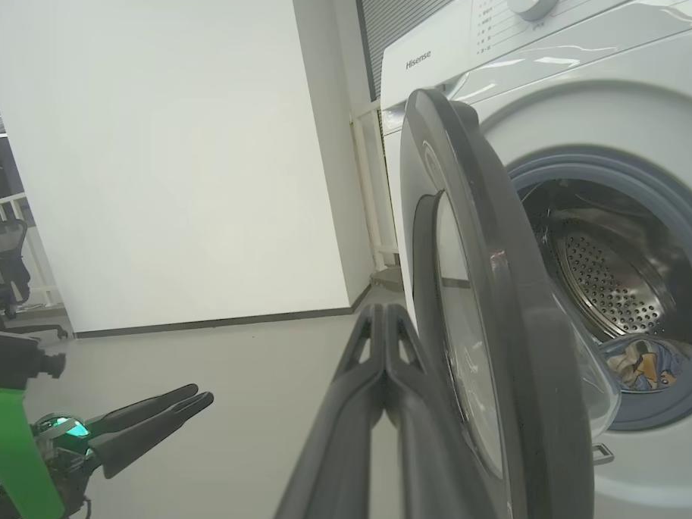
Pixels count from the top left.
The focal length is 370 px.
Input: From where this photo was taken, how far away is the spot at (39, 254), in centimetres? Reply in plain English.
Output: In camera coordinates, the spot at (39, 254) has a depth of 223 cm.
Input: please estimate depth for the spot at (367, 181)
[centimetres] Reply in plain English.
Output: Along the camera's viewing axis, the spot at (367, 181) is 194 cm out.
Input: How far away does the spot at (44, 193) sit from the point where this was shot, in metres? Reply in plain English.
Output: The spot at (44, 193) has a depth from the camera of 2.05 m.
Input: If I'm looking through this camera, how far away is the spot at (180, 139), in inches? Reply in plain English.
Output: The camera is separated from the spot at (180, 139) by 70 in.
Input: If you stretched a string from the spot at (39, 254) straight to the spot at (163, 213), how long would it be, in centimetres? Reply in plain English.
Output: The distance of the spot at (39, 254) from the spot at (163, 213) is about 96 cm.
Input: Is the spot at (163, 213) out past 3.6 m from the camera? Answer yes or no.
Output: no
